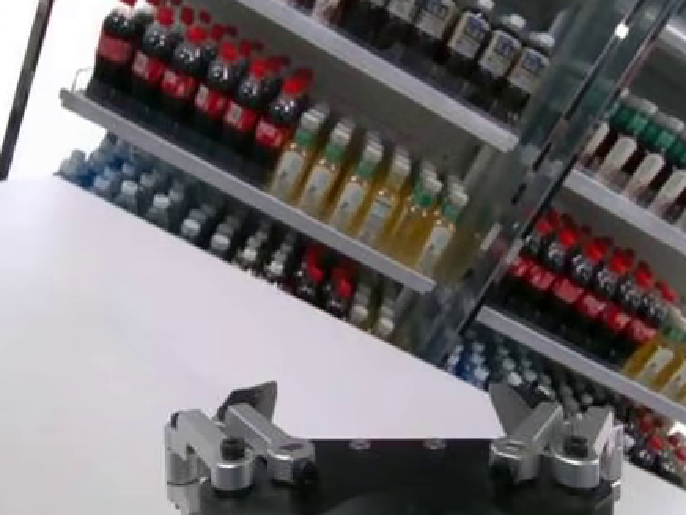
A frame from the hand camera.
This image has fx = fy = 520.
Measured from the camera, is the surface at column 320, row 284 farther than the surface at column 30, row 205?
yes
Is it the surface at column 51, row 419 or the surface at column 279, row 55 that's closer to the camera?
The surface at column 51, row 419 is closer to the camera.
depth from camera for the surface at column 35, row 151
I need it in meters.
Looks like 1.66 m.
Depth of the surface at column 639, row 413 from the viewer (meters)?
It's roughly 1.41 m from the lens.
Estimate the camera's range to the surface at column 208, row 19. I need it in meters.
The camera is 1.27 m from the surface at column 208, row 19.
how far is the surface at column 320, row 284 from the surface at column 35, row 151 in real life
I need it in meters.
1.08 m
